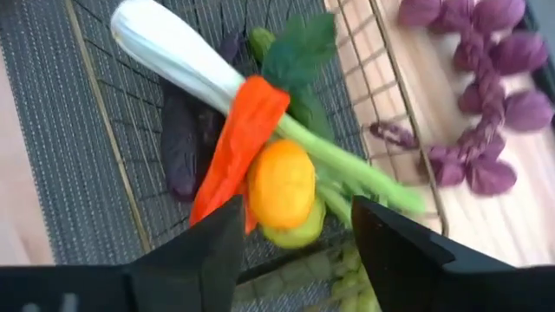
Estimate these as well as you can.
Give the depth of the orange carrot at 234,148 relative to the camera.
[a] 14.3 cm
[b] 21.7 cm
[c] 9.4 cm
b
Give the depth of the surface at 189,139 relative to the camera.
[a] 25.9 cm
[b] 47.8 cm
a
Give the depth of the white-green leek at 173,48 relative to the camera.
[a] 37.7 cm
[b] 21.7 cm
b
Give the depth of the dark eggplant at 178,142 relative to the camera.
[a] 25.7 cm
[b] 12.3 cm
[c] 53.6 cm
a
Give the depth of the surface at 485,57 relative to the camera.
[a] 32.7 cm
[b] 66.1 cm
a
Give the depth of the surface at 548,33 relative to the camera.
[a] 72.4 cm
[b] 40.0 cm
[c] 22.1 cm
b
